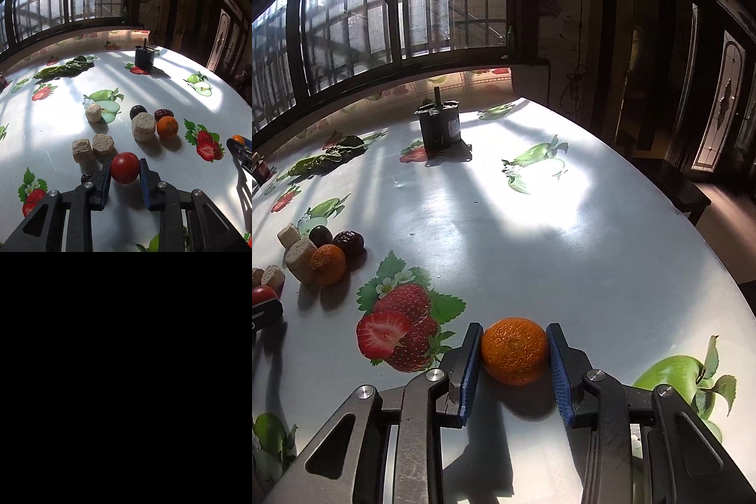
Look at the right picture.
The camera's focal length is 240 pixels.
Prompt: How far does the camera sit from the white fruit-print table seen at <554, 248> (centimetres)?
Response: That's 16.5 centimetres.

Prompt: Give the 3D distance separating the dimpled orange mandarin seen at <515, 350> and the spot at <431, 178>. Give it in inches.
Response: Around 8.4 inches.

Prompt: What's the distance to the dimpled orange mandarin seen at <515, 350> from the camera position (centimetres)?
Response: I'd say 9.6 centimetres.

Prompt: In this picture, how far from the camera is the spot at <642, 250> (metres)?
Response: About 0.135 metres.

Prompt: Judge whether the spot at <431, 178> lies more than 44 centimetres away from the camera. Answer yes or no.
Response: no

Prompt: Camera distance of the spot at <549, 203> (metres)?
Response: Roughly 0.197 metres.

